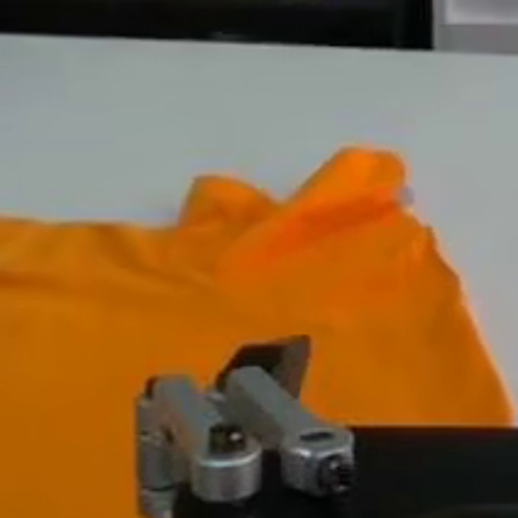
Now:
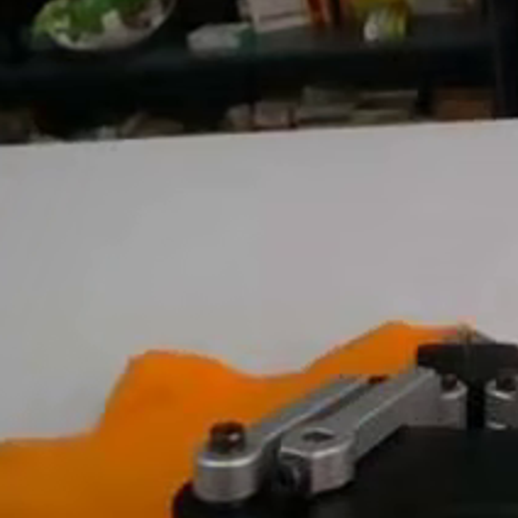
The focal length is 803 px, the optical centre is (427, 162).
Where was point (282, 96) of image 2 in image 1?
[194, 36]
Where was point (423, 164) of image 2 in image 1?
[340, 73]
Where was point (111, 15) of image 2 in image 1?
out of view
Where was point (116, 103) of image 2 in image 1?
[22, 27]
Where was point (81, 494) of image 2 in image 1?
[116, 234]
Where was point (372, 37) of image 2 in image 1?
out of view
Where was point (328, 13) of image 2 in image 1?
out of view
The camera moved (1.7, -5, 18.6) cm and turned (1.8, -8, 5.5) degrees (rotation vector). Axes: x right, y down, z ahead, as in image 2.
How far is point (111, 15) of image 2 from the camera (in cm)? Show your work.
Match in image 1: out of view, so can't triangulate
Depth: about 174.9 cm
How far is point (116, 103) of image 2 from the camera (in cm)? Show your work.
Match in image 1: (22, 27)
Lens distortion: small
With the camera's turn undone = (22, 27) rotated by (-1.8, 8, -5.5) degrees = (146, 92)
Parallax in x = 146 - 116 = 30 px
Pixels from centre = 146 - 427 = -281 px
Depth = (focal length * move right - pixels from centre * move ahead) / parallax = (803 * 1.7 - (-281) * 18.6) / 30 = (1365.1 - (-5226.6)) / 30 = 6591.7 / 30 = 219.7 cm
